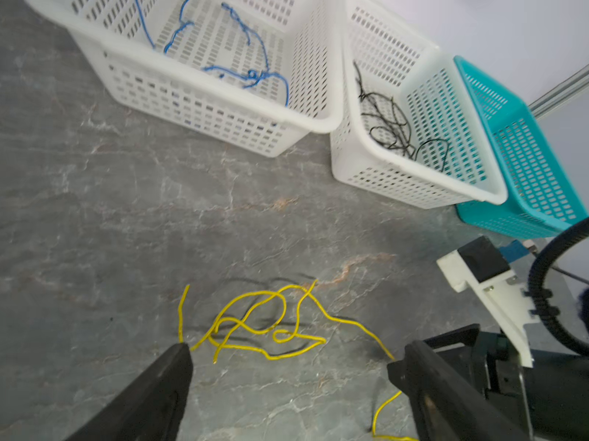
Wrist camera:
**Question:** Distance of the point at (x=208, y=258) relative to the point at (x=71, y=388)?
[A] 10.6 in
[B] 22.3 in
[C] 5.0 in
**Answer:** C

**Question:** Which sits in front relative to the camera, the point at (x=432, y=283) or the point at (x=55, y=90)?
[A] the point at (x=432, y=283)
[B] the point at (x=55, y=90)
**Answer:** B

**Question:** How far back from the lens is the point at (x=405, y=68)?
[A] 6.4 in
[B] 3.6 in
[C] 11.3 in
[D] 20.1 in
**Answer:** D

